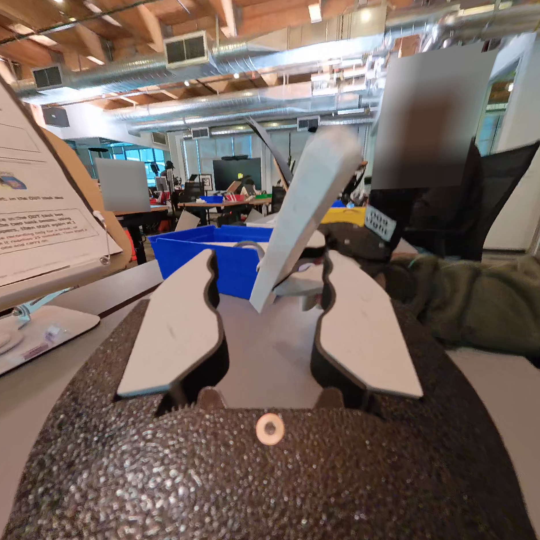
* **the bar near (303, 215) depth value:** 13.3 cm.
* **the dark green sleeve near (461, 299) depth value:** 29.1 cm.
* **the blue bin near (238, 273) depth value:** 41.1 cm.
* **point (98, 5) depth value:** 286.7 cm.
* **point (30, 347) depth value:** 30.4 cm.
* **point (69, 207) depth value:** 32.8 cm.
